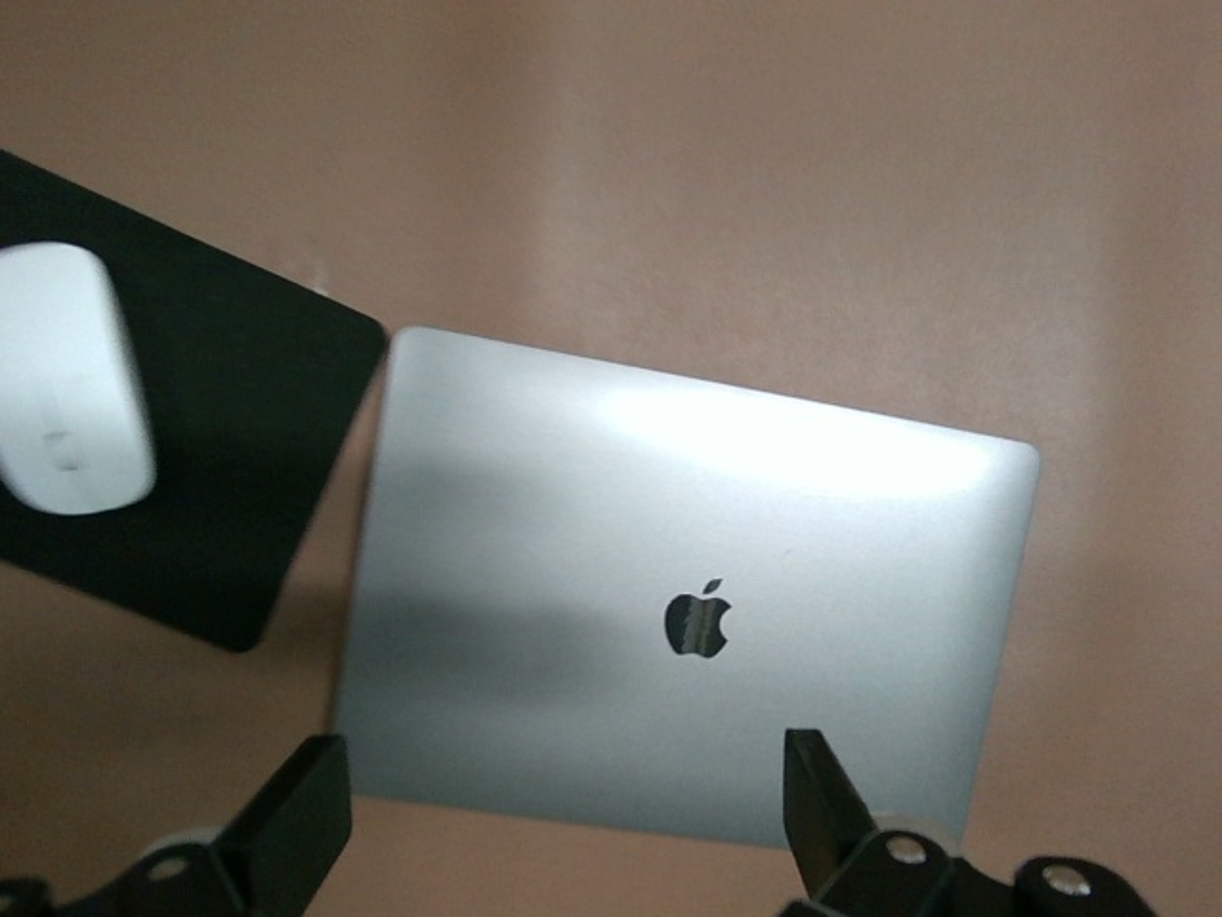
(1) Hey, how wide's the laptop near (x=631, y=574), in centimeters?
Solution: About 21.1 centimeters, judging by the image.
